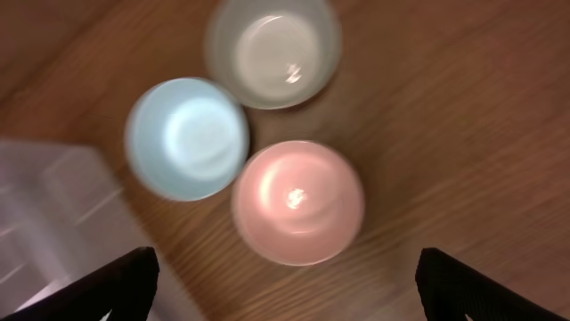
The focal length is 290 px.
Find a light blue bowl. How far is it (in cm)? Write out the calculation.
Position in the image: (187, 137)
Endpoints: (143, 95), (230, 182)
Span in the image = sqrt((230 - 143)^2 + (182 - 95)^2) = 123 px
Physical span: about 13.4 cm
Depth = focal length * physical span / span in the image = 290 * 13.4 / 123 = 31.6 cm
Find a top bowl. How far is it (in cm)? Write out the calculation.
Position in the image: (273, 37)
Endpoints: (207, 54), (339, 54)
Span in the image = 339 - 207 = 132 px
Physical span: about 15.2 cm
Depth = focal length * physical span / span in the image = 290 * 15.2 / 132 = 33.4 cm
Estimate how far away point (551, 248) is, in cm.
29.4
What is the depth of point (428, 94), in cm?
30.4
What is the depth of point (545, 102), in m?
0.288
